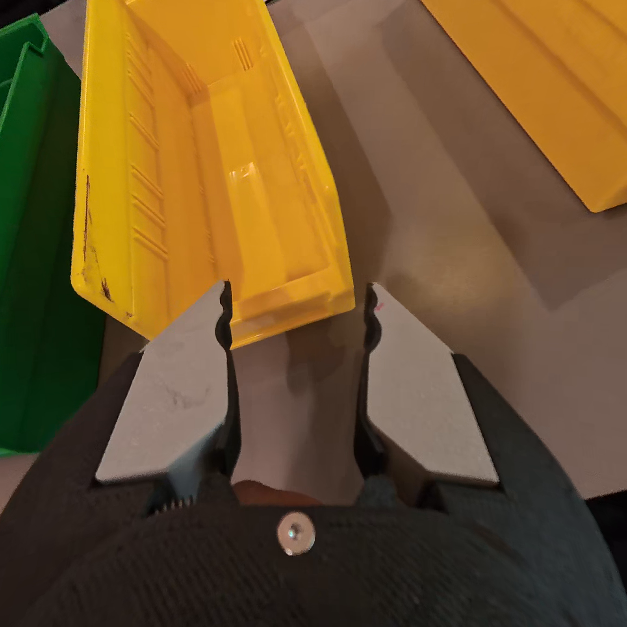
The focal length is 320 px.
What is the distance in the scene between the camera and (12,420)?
0.16 m

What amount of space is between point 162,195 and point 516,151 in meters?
0.23

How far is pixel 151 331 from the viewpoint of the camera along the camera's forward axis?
14.9cm

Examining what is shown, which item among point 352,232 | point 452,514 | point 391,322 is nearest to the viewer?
point 452,514

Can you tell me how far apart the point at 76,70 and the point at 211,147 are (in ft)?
0.97

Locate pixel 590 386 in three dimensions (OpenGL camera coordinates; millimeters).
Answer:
(132, -35, -160)

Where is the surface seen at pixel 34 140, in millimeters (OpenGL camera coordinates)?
(-181, 112, -196)

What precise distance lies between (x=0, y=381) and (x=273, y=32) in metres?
0.22

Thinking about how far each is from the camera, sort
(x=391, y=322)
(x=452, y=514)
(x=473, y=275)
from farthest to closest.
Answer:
(x=473, y=275), (x=391, y=322), (x=452, y=514)

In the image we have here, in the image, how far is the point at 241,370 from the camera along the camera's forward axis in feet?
0.66

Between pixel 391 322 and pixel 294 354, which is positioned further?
pixel 294 354

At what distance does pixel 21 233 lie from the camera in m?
0.18

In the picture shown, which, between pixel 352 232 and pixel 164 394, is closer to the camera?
pixel 164 394

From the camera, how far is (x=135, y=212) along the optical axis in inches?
6.53

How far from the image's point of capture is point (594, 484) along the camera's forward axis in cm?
14.7

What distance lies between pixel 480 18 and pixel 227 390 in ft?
0.92

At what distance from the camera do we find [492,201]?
0.20m

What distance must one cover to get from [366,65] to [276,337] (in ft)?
0.80

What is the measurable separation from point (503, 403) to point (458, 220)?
0.16 meters

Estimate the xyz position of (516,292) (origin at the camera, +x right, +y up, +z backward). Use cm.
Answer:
(11.2, 1.2, -18.2)

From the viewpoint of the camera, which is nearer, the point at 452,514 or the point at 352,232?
the point at 452,514

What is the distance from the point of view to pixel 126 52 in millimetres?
216

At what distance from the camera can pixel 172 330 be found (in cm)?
9.8
